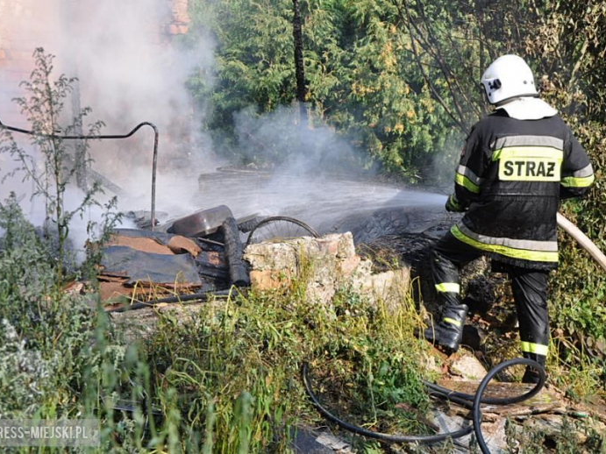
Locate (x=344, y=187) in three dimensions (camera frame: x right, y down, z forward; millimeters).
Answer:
(618, -598, 9422)

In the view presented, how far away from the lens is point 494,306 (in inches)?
205

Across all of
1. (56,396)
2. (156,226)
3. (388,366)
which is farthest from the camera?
(156,226)

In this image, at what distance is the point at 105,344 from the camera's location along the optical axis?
247cm

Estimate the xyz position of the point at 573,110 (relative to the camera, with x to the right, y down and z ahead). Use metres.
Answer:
(2.08, -0.89, 4.83)

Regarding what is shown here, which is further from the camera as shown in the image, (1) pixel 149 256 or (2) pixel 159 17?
(2) pixel 159 17

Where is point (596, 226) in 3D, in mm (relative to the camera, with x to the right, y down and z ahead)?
(2202, -3, 4713)

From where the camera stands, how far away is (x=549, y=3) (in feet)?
15.9

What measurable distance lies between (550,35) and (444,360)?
2.52 metres

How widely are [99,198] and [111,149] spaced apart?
2564 millimetres

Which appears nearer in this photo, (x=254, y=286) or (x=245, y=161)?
(x=254, y=286)

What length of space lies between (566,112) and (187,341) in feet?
10.9

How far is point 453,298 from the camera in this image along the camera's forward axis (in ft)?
15.2

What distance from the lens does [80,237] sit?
21.0ft

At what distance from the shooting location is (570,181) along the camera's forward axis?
14.0ft

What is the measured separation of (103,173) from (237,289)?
7828mm

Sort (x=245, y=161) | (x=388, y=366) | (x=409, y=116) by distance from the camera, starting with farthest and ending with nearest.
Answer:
(x=245, y=161)
(x=409, y=116)
(x=388, y=366)

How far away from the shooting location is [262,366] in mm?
3283

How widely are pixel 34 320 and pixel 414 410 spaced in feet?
7.04

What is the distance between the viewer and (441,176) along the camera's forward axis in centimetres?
1041

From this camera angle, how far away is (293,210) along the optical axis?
324 inches

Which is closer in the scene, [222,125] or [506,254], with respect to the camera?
[506,254]

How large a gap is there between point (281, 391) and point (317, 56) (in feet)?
28.4
